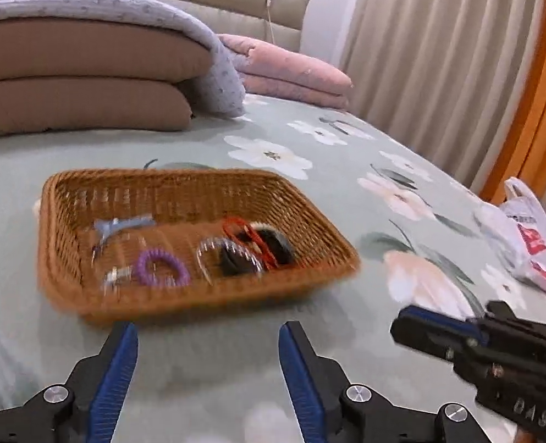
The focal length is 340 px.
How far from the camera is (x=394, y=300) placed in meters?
0.415

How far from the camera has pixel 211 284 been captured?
24.3 centimetres

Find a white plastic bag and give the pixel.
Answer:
(524, 237)

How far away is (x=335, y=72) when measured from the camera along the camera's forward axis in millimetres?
1556

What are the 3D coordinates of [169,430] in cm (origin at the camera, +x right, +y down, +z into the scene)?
(-6.7, 14.5, 19.5)

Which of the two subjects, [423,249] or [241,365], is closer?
[241,365]

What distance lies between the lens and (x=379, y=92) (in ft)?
6.911

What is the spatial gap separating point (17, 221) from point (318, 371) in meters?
0.376

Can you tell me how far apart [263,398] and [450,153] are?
192.9 centimetres

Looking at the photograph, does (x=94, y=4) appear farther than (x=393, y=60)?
No

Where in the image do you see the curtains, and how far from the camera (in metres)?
[465,29], 1.521 metres

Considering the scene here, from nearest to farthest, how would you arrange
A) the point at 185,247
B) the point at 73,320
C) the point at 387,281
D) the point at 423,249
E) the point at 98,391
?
the point at 98,391 → the point at 73,320 → the point at 185,247 → the point at 387,281 → the point at 423,249

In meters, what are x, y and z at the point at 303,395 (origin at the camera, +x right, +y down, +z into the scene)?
(0.010, 0.049, 0.088)

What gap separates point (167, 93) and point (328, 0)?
2.118 metres

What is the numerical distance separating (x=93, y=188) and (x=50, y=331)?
6.44 inches

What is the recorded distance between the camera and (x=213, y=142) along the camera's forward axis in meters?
0.696

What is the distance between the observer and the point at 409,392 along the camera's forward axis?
0.962 ft

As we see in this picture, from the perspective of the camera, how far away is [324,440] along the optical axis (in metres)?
0.069

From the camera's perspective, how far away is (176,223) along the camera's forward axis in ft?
1.262
